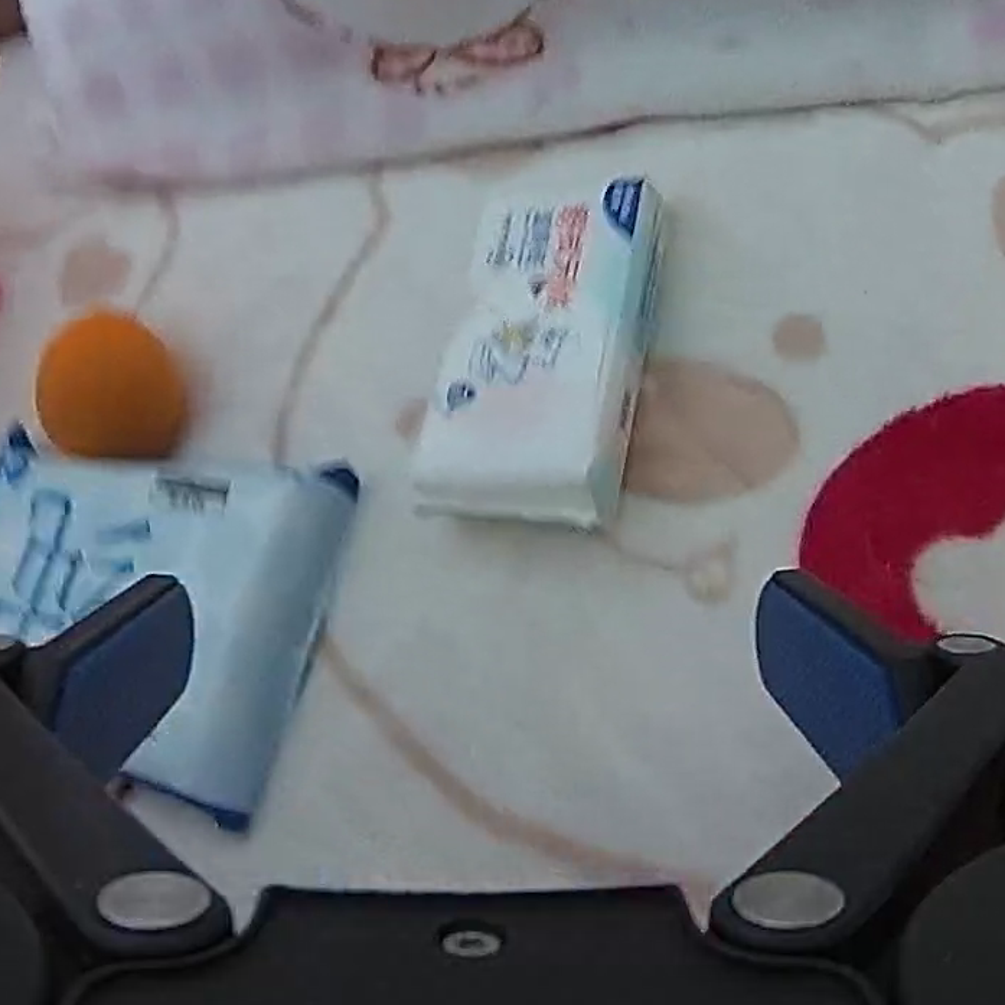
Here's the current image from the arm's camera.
If the robot clears objects from right to left in the image, which does it pick first, the small packet at (x=524, y=433) or the blue-and-white tissue pack?

the small packet

If you flipped this picture across its horizontal axis, on which side of the blue-and-white tissue pack would the small packet at (x=524, y=433) be: right or left?

right

